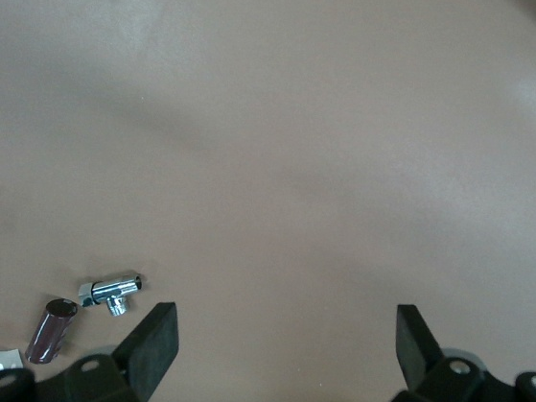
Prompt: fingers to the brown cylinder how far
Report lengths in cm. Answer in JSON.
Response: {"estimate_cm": 34}

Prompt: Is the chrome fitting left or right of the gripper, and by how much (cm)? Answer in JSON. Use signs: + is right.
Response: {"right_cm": -20}

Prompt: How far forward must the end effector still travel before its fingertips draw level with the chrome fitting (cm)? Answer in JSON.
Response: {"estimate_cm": 21}

